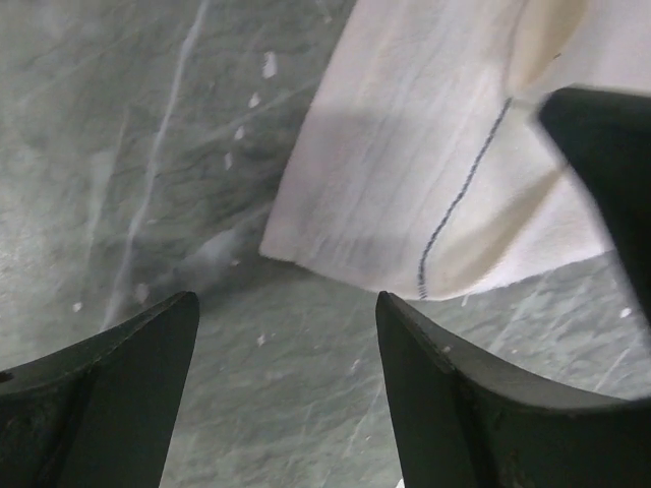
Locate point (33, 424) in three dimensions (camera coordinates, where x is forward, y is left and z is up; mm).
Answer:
(58, 40, -25)

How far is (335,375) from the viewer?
0.622ft

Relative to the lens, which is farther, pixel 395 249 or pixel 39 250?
pixel 395 249

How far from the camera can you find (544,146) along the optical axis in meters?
0.18

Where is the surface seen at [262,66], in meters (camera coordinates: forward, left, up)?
(0.127, 0.018, 0.052)

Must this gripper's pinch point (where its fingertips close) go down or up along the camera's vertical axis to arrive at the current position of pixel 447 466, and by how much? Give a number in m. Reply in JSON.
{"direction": "down", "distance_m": 0.021}

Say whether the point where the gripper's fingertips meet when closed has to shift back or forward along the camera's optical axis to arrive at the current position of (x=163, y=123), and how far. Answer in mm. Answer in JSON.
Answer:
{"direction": "back", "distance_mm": 26}

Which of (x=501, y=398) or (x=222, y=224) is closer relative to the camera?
(x=501, y=398)

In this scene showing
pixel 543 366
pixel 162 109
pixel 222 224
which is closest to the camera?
pixel 162 109

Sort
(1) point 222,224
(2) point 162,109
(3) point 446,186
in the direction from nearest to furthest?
(2) point 162,109, (1) point 222,224, (3) point 446,186

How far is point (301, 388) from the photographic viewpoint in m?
0.19

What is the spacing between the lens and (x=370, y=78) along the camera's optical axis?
0.14m

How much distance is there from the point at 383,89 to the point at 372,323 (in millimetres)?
93

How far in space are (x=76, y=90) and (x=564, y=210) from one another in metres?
0.19

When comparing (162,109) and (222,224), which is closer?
(162,109)

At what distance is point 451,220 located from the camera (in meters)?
0.18

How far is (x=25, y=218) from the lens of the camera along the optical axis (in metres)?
0.12

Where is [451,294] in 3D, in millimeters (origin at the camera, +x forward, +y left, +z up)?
(194, -54, -22)

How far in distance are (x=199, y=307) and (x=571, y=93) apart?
0.13 meters

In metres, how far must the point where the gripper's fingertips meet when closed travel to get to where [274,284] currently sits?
0.01

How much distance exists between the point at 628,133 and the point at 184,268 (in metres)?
0.13

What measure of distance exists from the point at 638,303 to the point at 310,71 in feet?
0.35

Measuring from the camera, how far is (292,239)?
154mm

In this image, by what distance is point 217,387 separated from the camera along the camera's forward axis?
0.17 m

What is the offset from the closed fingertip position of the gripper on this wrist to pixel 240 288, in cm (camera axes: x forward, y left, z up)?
(0.6, 1.6, 0.3)

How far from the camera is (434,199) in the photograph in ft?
0.56
